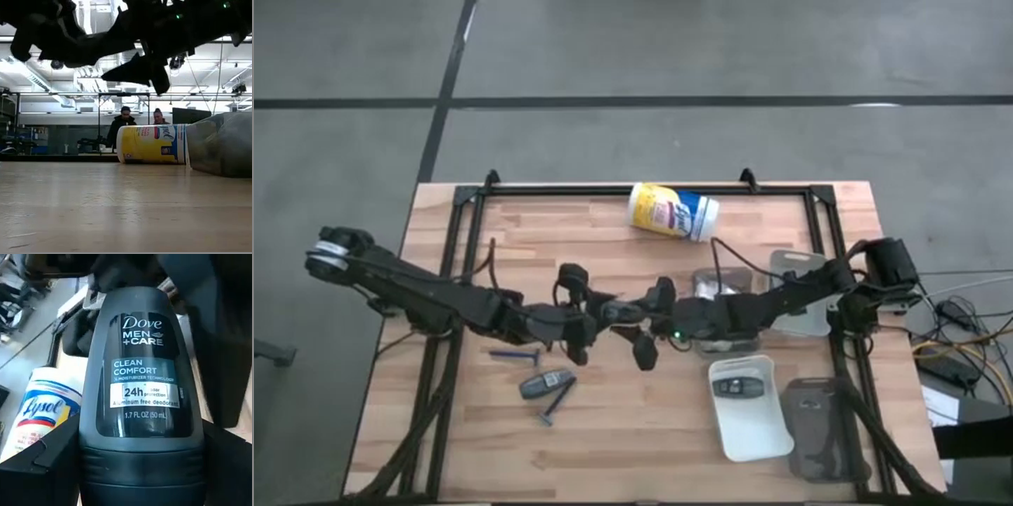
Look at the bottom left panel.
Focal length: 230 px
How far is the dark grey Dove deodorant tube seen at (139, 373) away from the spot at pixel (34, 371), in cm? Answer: 37.7 cm.
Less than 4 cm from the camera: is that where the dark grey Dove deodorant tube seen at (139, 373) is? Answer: No.
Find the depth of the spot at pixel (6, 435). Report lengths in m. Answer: 2.570 m.
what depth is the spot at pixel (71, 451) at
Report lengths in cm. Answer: 7.5 cm.
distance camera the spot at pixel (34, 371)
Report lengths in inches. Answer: 16.3 in.
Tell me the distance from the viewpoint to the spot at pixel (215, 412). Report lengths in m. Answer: 0.092 m.
